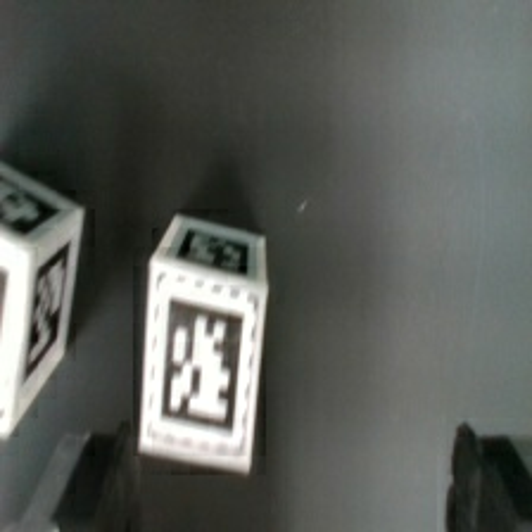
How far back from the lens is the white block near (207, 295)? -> About 9.9 centimetres.
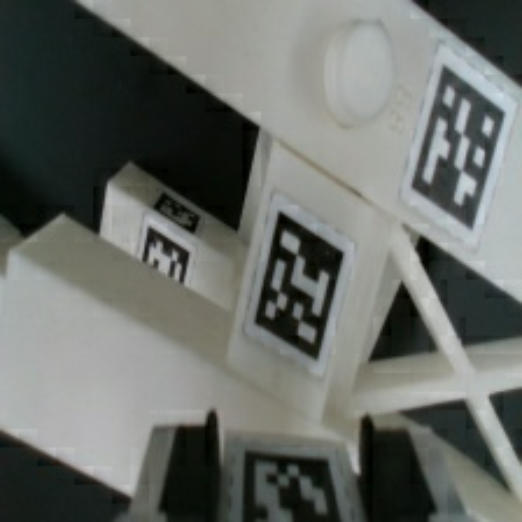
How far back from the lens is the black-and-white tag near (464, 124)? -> About 10.4 centimetres.
